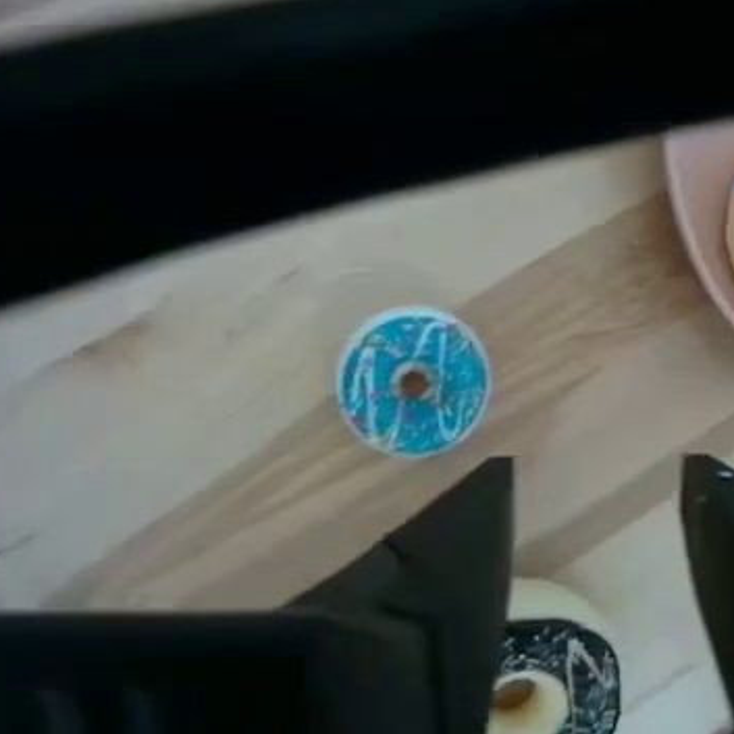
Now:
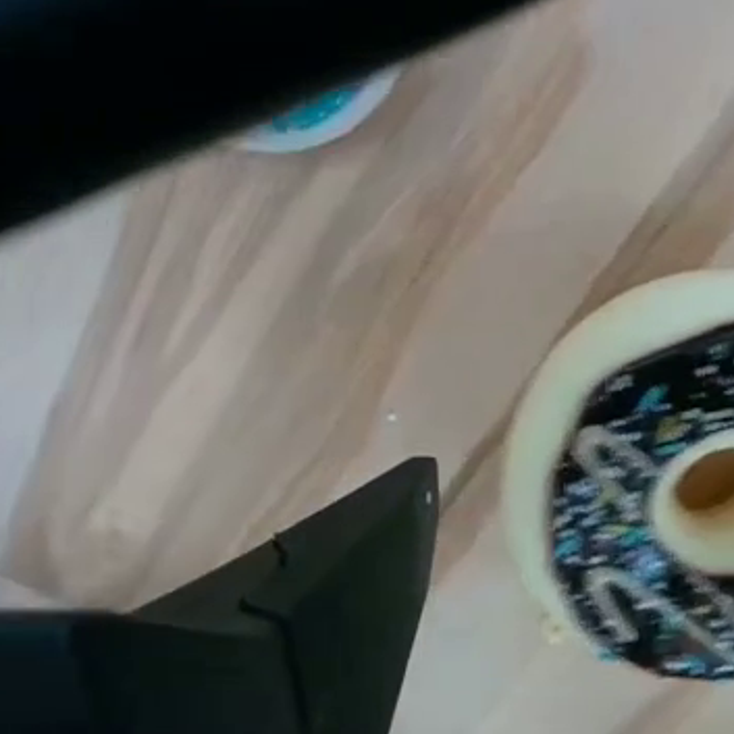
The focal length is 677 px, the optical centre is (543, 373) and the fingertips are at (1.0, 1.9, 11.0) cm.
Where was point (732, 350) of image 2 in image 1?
[551, 632]
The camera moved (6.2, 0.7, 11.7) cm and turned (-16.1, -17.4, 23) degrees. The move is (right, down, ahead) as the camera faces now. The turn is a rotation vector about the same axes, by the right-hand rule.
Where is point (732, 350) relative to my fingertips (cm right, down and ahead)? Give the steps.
In image 1: (551, 632)
Lens distortion: small
Corrected for the turn = (551, 632) rotated by (16.1, 17.4, -23) degrees = (819, 379)
Shift in x = 819 - 732 = 87 px
Pixels from centre = 819 - 543 = 276 px
Depth = (focal length × move right - pixels from centre × move ahead) / shift = (677 × 6.2 - 276 × 11.7) / 87 = (4197.4 - 3229.2) / 87 = 968.2 / 87 = 11.1 cm
Right of the camera = (x - centre x) × depth / focal length = (732 - 543) × 11.1 / 677 = 3.1 cm
Down from the camera = (y - centre y) × depth / focal length = (350 - 373) × 11.1 / 677 = -0.4 cm
Offset = (right, down, depth) - fingertips = (3.1, -0.4, 11.1) - (1.0, 1.9, 11.0) = (2.1, -2.3, 0.1) cm
Between the fingers? no
